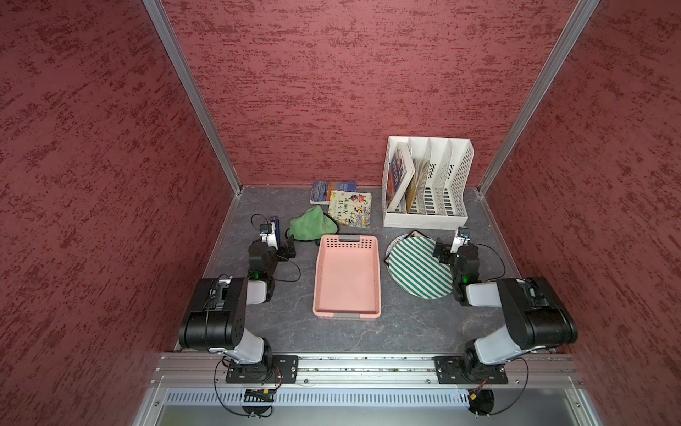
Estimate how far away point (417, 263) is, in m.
0.953
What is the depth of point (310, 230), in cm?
103.0
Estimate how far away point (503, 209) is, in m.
1.117
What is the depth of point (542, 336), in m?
0.448
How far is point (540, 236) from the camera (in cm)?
90.2
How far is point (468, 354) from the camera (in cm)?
67.3
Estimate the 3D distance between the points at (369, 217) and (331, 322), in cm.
45.3
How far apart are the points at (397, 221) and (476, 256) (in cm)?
37.7
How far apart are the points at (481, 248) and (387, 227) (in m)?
0.382
